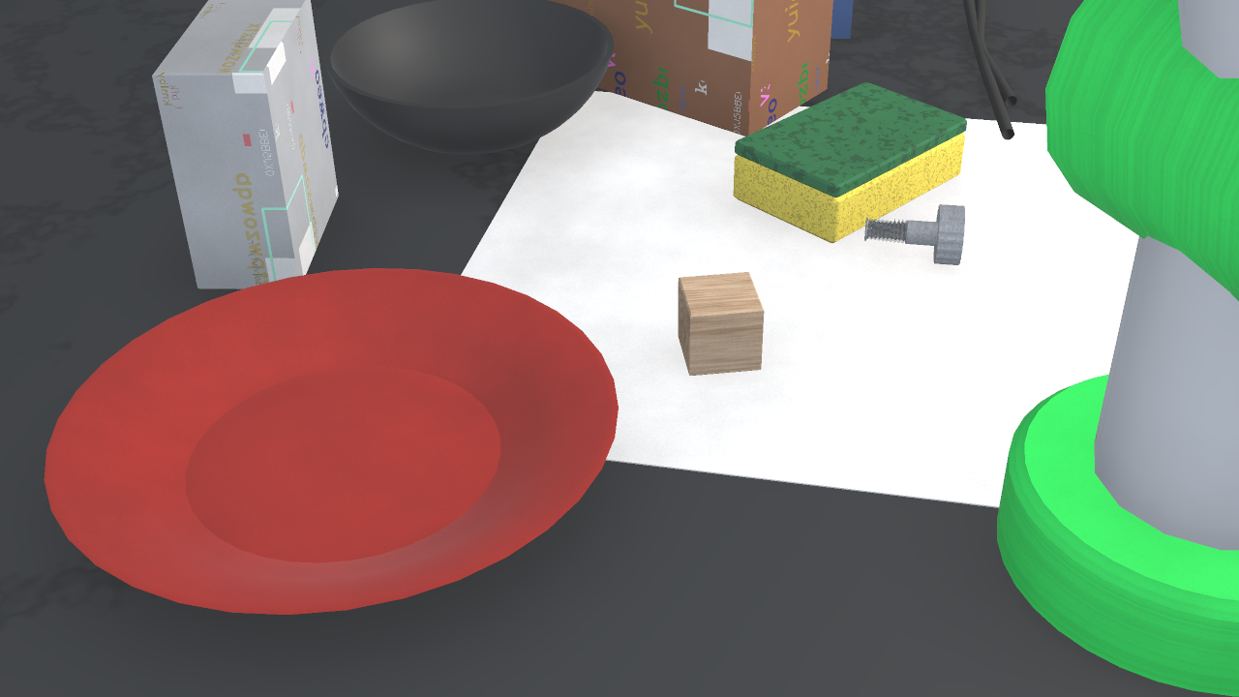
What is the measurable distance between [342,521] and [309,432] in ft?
0.164

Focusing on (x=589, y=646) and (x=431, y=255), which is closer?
(x=589, y=646)

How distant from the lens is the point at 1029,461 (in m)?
0.422

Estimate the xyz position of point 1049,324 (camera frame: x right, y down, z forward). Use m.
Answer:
(0.164, -0.009, 0.544)

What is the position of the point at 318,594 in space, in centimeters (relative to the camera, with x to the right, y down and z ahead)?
(-8.5, 7.0, 40.5)

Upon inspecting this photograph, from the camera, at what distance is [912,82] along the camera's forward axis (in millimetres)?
731

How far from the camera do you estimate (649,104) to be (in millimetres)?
712

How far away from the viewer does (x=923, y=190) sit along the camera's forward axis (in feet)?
2.056

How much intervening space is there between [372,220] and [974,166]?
273mm

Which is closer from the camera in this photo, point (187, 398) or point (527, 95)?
point (187, 398)

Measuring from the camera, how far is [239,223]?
55.7cm

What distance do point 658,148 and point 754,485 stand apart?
248mm

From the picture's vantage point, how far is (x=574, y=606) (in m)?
0.425

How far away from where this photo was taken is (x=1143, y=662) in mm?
391

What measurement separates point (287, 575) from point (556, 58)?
0.366 metres

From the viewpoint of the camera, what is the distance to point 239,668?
0.407 m

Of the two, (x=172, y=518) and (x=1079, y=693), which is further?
(x=172, y=518)
